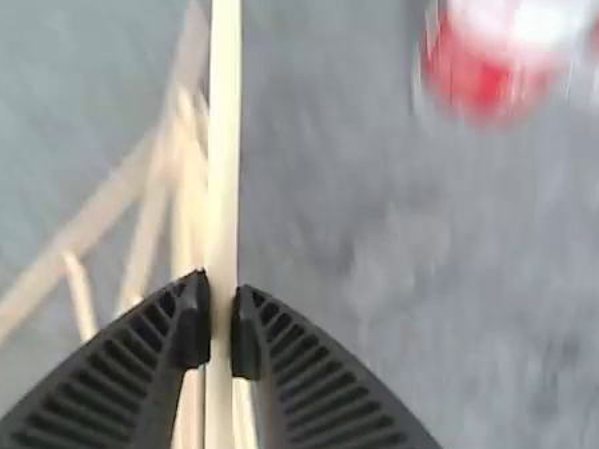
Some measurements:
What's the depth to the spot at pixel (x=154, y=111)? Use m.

The spot at pixel (x=154, y=111) sits about 0.365 m away.

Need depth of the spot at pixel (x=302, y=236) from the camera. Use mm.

Estimated at 339 mm.

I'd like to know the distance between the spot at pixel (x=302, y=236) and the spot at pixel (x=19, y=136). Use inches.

Looks like 7.3 in.

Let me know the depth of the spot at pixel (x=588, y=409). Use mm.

The camera is 310 mm from the spot at pixel (x=588, y=409).

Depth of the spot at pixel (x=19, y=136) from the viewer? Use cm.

It's about 36.0 cm away.

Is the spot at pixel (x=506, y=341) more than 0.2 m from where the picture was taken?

Yes.

